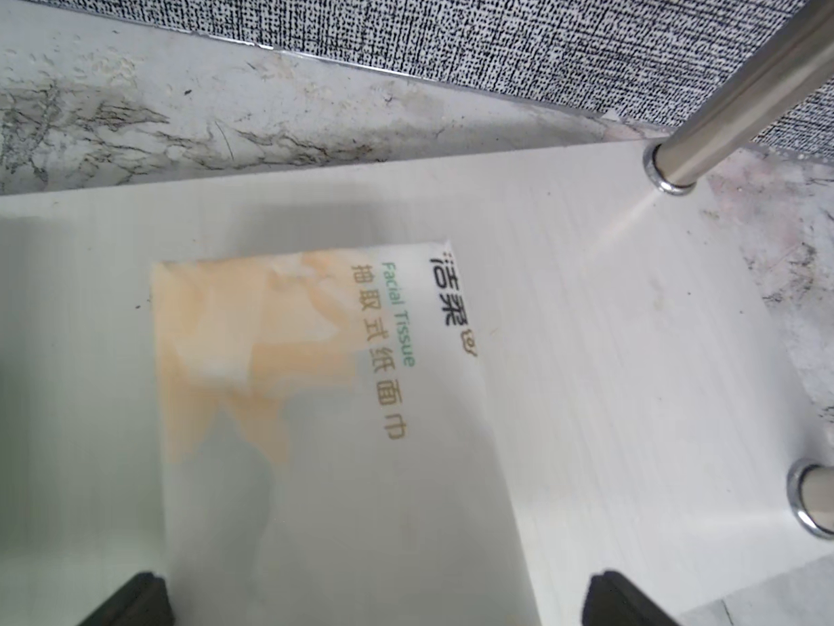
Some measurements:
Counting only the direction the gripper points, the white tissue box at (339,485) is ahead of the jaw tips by 1.7 cm.
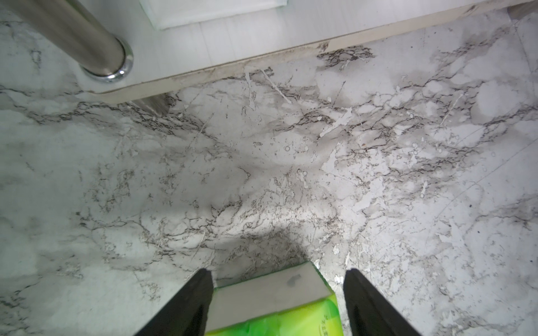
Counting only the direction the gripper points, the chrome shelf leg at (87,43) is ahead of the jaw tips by 5.1 cm.
